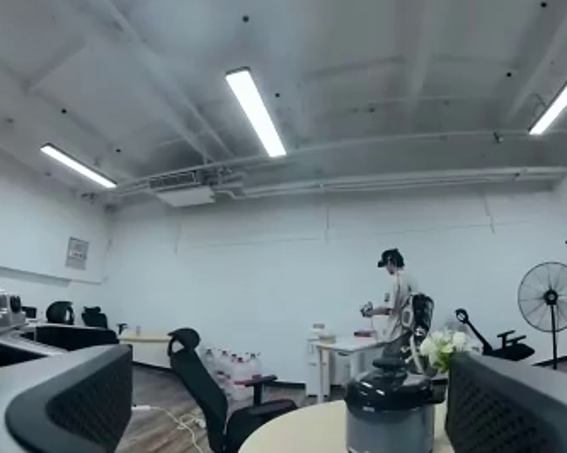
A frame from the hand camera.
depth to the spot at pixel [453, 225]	132.0 inches
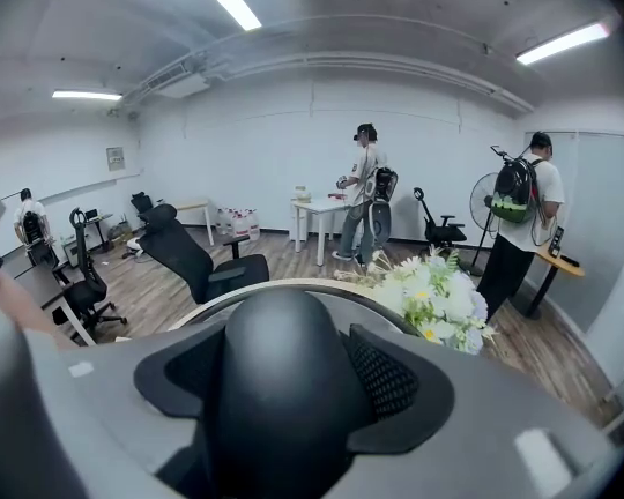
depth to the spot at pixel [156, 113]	95.4 inches
